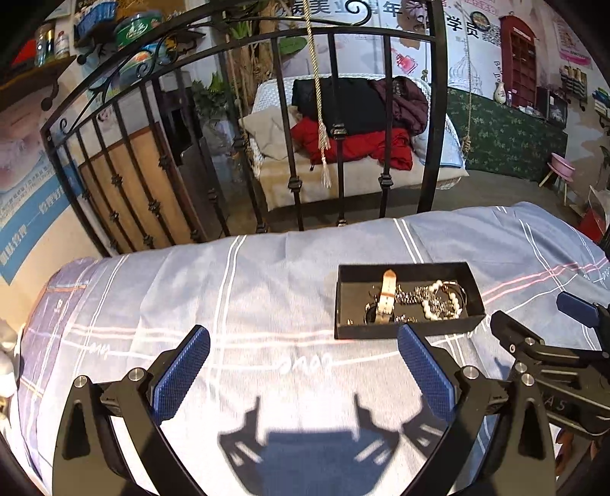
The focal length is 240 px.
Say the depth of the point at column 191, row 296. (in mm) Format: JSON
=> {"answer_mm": 339}
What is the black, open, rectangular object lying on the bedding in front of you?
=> It is a shallow black box holding jewelry and what looks like a watch.
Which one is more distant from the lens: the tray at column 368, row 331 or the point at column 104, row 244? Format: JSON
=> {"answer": "point at column 104, row 244"}
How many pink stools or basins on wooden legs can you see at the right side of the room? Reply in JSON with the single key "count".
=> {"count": 1}
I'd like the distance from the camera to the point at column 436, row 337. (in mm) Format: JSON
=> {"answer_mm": 257}
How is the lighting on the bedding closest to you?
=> Bright, with distinct gripper shadows.
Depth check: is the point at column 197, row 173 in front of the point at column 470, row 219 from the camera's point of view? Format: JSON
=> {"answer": false}
